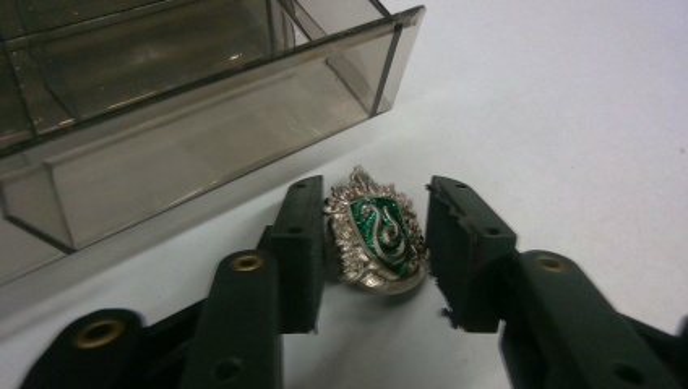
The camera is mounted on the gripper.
Measure the width of the silver crest-shaped badge from the image.
(A) 5 centimeters
(B) 10 centimeters
(C) 22 centimeters
(D) 2 centimeters
Answer:
(D) 2 centimeters
I'm curious how long the silver crest-shaped badge is.
(A) 4 centimeters
(B) 8 centimeters
(C) 2 centimeters
Answer:
(A) 4 centimeters
